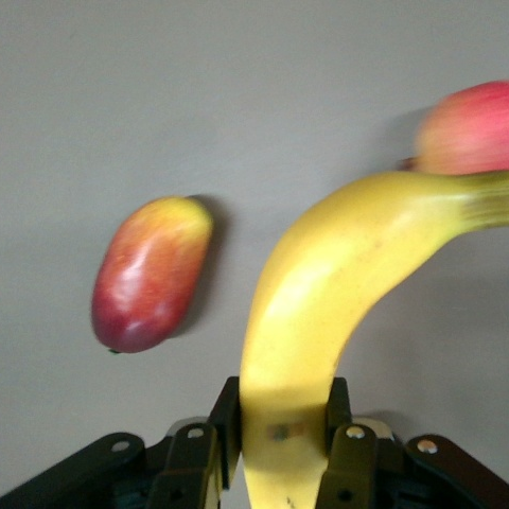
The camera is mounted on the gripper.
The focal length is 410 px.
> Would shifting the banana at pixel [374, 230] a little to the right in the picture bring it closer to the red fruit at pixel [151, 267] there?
no
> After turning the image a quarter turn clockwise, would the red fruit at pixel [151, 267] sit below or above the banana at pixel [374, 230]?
above
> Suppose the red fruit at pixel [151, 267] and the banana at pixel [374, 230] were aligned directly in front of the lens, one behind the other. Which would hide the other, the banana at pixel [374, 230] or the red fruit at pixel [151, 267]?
the banana
